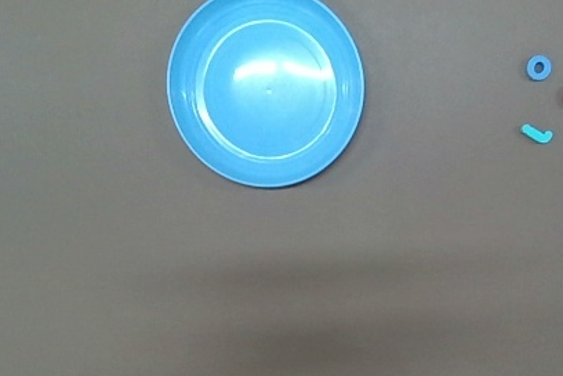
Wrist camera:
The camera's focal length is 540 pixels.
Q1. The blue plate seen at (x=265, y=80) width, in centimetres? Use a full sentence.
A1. The blue plate seen at (x=265, y=80) measures 19.7 cm across.

